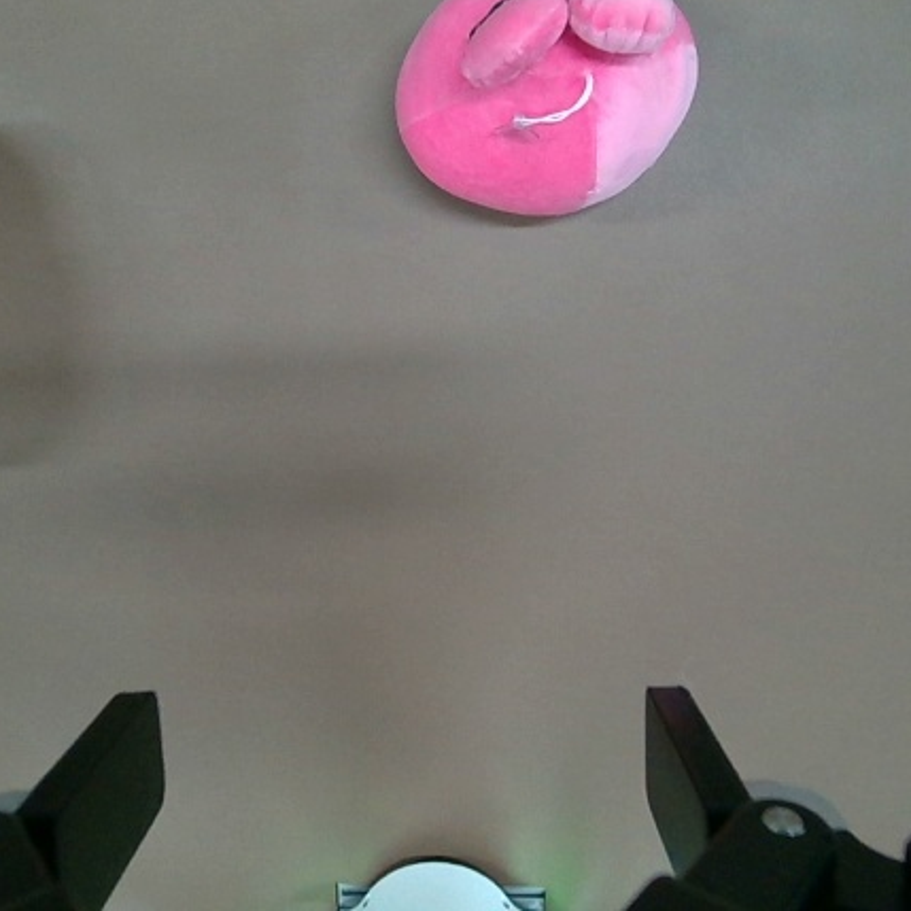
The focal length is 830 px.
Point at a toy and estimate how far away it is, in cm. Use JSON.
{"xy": [548, 77], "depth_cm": 44.6}
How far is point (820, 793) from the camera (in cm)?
69.5
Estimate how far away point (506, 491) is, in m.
0.649
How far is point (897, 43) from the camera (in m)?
0.569
